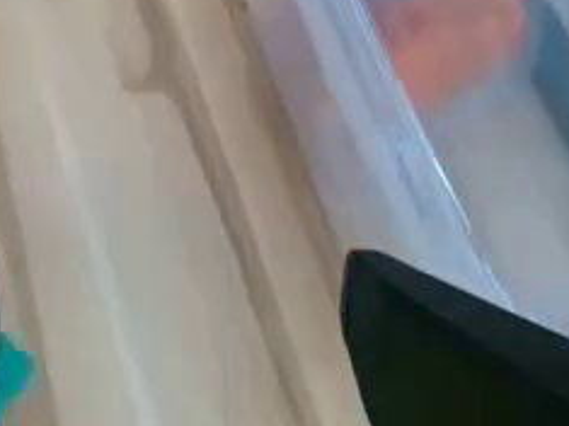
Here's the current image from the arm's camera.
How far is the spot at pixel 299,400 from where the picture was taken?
It's about 40.9 centimetres away.
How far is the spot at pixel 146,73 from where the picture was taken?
It's about 44.6 centimetres away.
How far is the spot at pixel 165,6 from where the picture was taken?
It's about 46.1 centimetres away.
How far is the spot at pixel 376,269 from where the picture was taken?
It's about 10.2 centimetres away.
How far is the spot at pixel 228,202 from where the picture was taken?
It's about 43.2 centimetres away.
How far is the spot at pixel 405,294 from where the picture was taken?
It's about 9.5 centimetres away.
